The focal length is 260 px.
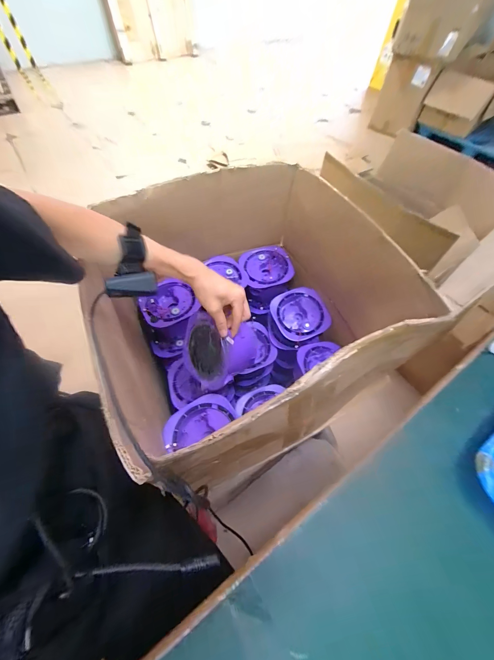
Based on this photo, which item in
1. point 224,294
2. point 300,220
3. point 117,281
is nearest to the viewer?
point 117,281

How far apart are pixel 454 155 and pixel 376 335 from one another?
98.8 centimetres

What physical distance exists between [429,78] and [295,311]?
2200 millimetres

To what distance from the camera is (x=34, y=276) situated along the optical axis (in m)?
0.234

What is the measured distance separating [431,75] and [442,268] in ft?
6.069

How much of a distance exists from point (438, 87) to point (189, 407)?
102.36 inches

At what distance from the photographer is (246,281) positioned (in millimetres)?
674

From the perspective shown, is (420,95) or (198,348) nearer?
(198,348)

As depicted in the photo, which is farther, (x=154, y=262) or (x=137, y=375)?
(x=137, y=375)

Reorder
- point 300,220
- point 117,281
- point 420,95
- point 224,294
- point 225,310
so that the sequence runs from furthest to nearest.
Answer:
point 420,95 > point 300,220 > point 225,310 > point 224,294 > point 117,281

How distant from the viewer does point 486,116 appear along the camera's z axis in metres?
1.823

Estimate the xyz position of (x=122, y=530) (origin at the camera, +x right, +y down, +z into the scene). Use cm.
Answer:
(-14.5, 23.3, 30.0)

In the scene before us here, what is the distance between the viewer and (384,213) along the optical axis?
27.69 inches

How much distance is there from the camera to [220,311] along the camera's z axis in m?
0.436

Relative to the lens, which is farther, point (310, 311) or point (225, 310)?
point (310, 311)

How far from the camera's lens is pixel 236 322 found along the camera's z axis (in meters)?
0.455

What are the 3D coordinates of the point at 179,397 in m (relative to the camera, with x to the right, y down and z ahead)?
(-0.164, 0.163, 0.624)

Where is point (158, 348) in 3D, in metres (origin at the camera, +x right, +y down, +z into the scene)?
(-0.230, 0.048, 0.664)

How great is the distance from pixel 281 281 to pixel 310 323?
0.439ft

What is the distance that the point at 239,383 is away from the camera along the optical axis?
64.9 centimetres

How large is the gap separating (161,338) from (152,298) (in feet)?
0.364

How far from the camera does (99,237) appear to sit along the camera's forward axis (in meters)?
0.350

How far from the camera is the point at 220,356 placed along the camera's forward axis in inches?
19.34
